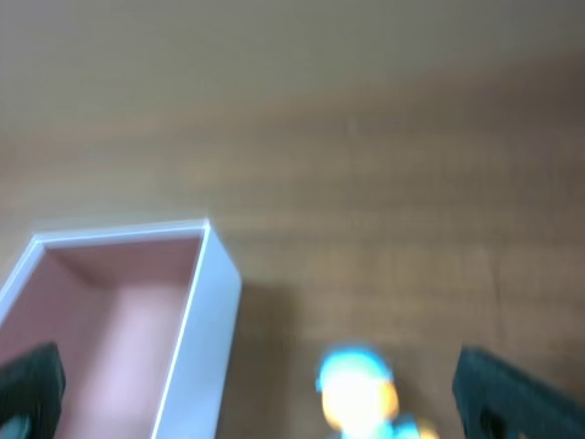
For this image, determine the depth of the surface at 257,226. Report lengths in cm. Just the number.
43.7
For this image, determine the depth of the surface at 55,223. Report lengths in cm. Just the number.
52.0
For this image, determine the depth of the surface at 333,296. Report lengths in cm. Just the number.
36.2
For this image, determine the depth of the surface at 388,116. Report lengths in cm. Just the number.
51.2
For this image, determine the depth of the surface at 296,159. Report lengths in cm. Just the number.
49.6
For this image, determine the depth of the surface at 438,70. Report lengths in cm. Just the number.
54.2
